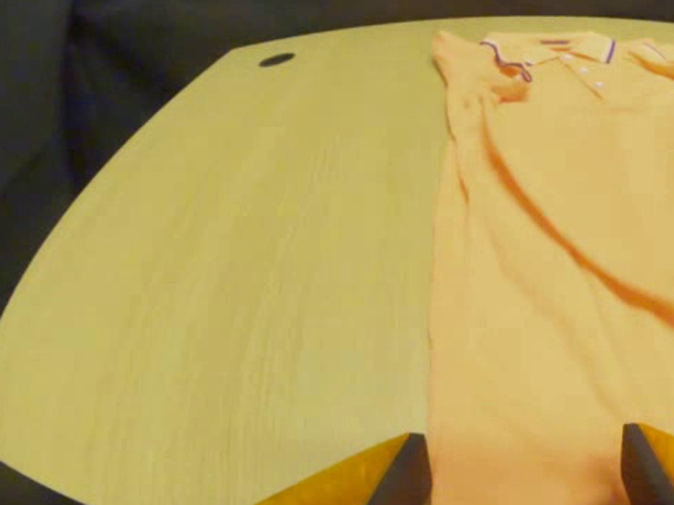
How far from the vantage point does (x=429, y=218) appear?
294mm

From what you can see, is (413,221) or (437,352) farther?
(413,221)

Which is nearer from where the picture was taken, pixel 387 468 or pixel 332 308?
pixel 387 468

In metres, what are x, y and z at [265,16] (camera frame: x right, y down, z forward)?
(-0.191, -0.515, 0.784)

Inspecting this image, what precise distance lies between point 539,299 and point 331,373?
12.1 cm

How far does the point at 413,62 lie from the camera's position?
20.90 inches

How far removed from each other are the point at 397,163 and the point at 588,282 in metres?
0.191

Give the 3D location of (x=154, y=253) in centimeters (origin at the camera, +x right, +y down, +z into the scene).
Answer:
(-15.3, 0.2, 34.5)

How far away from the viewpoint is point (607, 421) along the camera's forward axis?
0.160 m

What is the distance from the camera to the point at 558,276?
228 millimetres

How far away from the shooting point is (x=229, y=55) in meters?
0.773

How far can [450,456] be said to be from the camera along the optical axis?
17.5cm

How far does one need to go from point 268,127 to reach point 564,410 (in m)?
0.411

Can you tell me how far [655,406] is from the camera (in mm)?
156

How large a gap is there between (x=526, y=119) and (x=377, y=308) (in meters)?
0.249

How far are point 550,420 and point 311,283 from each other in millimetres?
163

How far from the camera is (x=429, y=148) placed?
359mm

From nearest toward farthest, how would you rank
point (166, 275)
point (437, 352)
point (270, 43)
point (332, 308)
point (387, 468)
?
point (387, 468)
point (437, 352)
point (332, 308)
point (166, 275)
point (270, 43)

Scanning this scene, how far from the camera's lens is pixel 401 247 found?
0.280m

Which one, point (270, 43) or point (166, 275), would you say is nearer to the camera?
point (166, 275)

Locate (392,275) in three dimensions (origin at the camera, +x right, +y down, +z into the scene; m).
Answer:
(0.033, 0.015, 0.265)

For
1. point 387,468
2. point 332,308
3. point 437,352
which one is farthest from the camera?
point 332,308

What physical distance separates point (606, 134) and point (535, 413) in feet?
0.925
